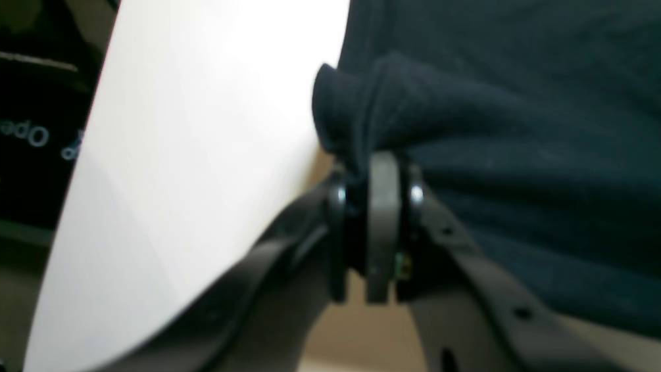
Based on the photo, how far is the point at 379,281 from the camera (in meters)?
0.103

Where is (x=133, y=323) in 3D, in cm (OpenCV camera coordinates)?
(-12.3, 8.7, 23.4)

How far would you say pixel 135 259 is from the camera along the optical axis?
0.786 feet

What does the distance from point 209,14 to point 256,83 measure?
0.060 meters

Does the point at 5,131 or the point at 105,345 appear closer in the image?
the point at 105,345

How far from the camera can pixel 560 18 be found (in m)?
0.203

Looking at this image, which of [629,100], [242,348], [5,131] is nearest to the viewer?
[242,348]

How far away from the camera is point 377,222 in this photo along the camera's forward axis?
0.097 metres

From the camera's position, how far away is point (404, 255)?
101mm

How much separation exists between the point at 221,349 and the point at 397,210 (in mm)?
57

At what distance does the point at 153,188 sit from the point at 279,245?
0.631 feet

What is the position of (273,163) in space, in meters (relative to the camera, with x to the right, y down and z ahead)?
(-0.036, -0.014, 0.238)

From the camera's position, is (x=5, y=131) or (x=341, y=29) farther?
(x=5, y=131)

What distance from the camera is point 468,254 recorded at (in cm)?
7.6

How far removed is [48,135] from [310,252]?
81.4 centimetres

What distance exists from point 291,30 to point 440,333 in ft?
0.733

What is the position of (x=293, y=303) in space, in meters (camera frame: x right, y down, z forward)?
(-0.008, 0.027, 0.082)

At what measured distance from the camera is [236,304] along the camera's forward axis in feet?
0.209

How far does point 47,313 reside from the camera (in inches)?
9.47

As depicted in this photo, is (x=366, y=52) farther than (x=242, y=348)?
Yes

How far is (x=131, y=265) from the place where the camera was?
0.785 ft

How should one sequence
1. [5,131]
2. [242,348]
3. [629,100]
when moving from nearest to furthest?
[242,348], [629,100], [5,131]

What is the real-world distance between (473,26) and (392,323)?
0.188 meters
